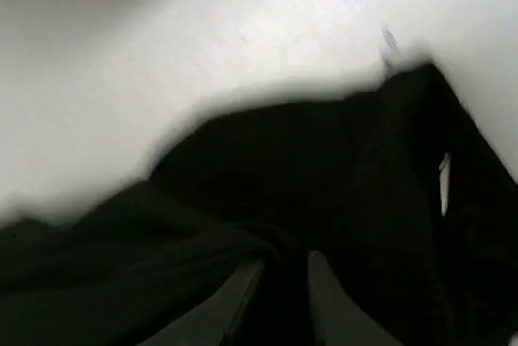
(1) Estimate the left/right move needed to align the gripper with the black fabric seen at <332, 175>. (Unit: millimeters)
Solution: Right: 16 millimeters
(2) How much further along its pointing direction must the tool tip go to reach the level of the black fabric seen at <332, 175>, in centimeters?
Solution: 8.6 centimeters
